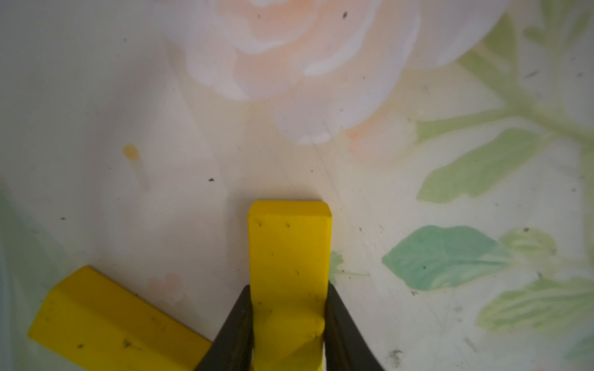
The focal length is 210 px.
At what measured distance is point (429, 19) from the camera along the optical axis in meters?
0.071

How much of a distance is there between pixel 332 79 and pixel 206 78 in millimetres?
47

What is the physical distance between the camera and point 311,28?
0.073m

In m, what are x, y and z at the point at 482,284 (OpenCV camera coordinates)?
(0.088, 0.045, 0.095)

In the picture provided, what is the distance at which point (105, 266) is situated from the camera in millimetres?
97

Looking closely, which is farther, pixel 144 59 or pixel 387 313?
pixel 387 313

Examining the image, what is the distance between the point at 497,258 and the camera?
9.1 cm

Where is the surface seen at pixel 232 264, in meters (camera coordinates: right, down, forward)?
(-0.026, 0.036, 0.095)

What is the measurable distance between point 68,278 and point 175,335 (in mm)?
50

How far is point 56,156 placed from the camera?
0.086 m

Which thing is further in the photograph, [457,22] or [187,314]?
[187,314]

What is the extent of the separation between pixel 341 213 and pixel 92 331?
0.373 feet

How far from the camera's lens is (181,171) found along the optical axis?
86mm

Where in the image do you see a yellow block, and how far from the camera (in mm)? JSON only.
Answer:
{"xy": [288, 249], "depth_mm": 76}

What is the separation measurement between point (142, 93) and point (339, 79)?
75mm

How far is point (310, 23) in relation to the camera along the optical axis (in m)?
0.073

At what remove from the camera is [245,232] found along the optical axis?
9.1cm
